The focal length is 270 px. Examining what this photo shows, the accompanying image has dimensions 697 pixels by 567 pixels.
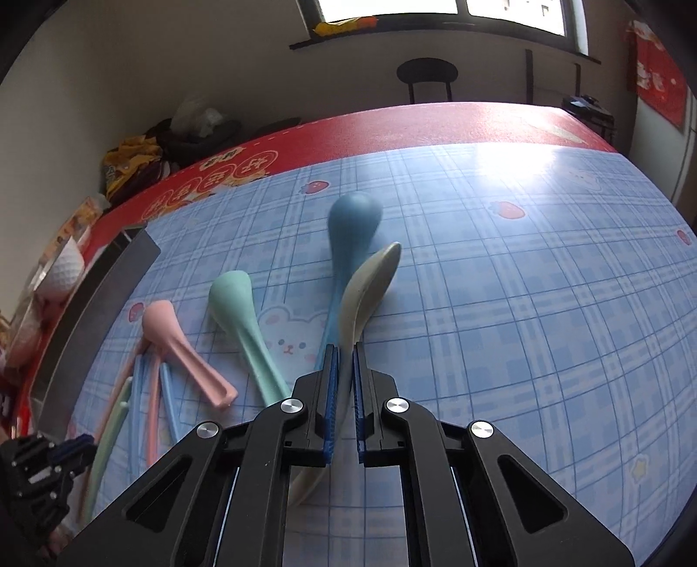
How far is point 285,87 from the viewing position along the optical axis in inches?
34.59

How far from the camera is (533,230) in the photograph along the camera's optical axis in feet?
0.523

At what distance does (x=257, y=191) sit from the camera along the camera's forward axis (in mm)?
285

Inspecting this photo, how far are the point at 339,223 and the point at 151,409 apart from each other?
17.9cm

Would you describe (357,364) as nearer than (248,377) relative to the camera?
Yes

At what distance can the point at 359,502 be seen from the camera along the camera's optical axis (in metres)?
0.092

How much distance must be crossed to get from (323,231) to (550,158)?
0.902 feet

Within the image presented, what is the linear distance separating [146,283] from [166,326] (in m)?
0.117

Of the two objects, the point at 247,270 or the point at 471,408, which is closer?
the point at 471,408

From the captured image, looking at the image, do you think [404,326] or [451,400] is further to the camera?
[404,326]

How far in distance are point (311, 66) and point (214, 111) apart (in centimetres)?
43.1

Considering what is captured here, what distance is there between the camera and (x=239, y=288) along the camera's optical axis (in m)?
0.164

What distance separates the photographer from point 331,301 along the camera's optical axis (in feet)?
0.536

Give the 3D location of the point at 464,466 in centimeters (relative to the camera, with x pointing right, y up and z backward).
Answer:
(3.5, -5.1, -6.0)

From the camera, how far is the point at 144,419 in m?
0.137

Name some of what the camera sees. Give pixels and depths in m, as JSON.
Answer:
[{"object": "blue spoon", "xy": [353, 222], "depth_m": 0.161}, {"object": "spoons", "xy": [353, 244], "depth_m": 0.163}, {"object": "grey spoon", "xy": [370, 284], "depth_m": 0.131}]

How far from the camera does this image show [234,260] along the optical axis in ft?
0.703

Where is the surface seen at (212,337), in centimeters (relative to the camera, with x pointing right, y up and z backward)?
(-9.0, -3.3, -16.8)
